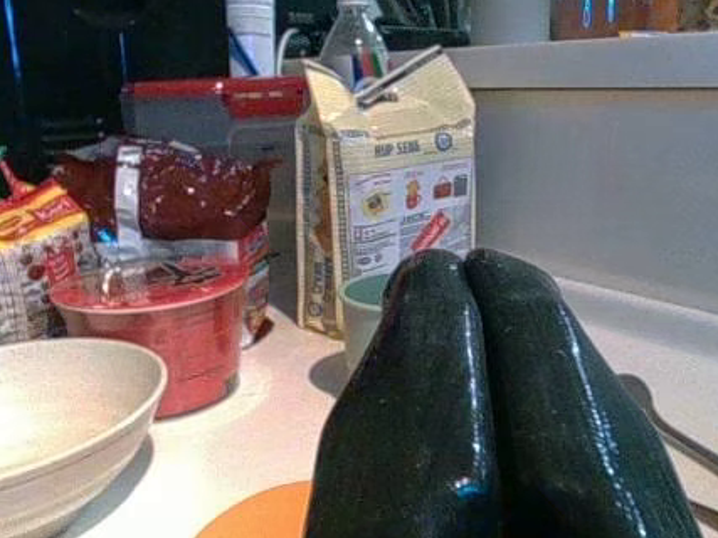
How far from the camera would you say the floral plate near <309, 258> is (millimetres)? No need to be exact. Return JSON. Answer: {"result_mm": null}
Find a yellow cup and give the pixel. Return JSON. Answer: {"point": null}
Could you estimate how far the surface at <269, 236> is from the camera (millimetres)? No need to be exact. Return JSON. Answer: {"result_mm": 672}
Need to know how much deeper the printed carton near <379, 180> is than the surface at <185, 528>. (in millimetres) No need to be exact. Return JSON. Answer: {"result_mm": 189}
